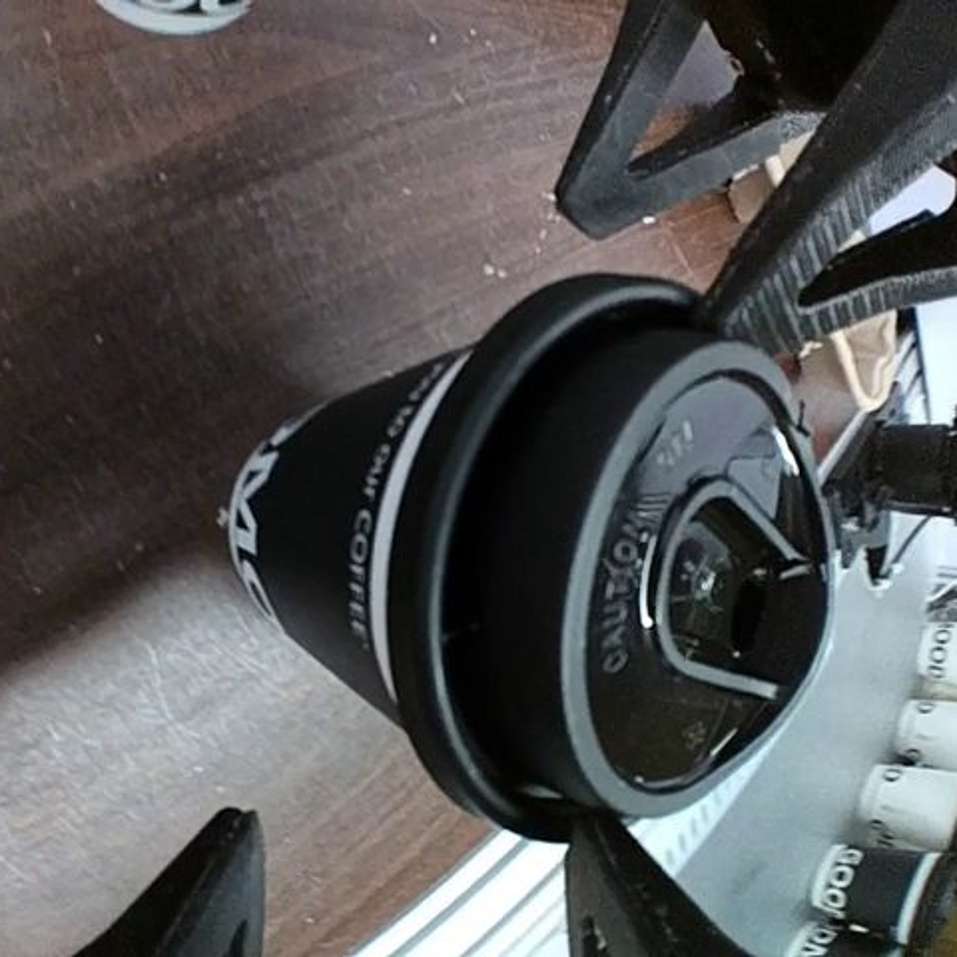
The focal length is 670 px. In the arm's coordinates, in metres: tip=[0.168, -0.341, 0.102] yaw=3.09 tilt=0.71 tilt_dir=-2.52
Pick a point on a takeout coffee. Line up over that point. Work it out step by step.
Takeout coffee: at (529, 579)
Spot straight below the gripper: (219, 691)
Offset right in the image: about 0.000 m
Offset up in the image: about 0.044 m
Image right, in the arm's axes = (cos(yaw), sin(yaw)) = (cos(3.09), sin(3.09)) = (-0.999, 0.052)
Image up, in the arm's axes = (-sin(yaw), cos(yaw)) = (-0.052, -0.999)
Move = offset right * image right + offset up * image up = 0.000 * (-0.999, 0.052) + 0.044 * (-0.052, -0.999) = (-0.002, -0.044) m
New position = tip + move = (0.168, -0.341) + (-0.002, -0.044) = (0.166, -0.385) m
Distance to move = sqrt((-0.002)^2 + (-0.044)^2) = 0.044 m
Already lined up (within 0.02 m)? 0.044 >= 0.02, so no
